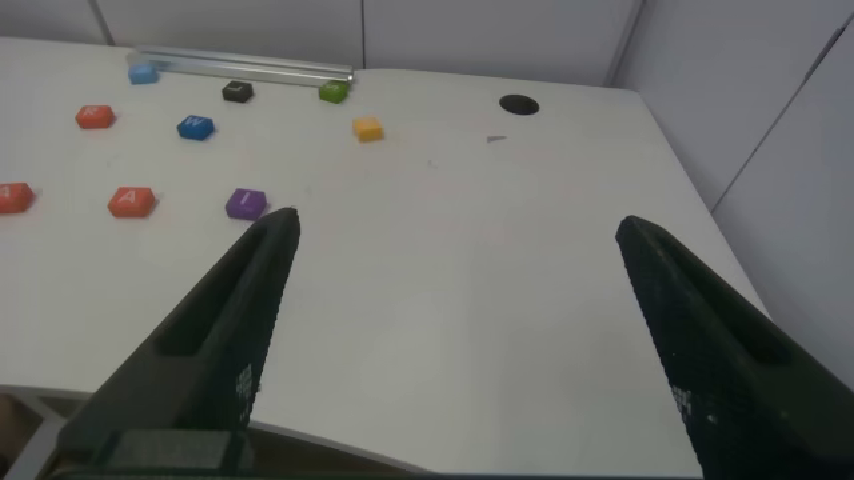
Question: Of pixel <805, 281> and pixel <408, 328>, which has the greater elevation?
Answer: pixel <805, 281>

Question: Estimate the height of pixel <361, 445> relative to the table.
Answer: 0.000 metres

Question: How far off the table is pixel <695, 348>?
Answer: 0.233 metres

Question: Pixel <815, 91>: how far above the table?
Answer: 0.143 metres

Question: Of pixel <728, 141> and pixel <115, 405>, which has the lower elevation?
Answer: pixel <728, 141>

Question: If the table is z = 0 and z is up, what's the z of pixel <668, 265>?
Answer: 0.235 metres

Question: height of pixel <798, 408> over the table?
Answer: 0.244 metres

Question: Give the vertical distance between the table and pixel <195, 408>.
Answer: 0.231 metres

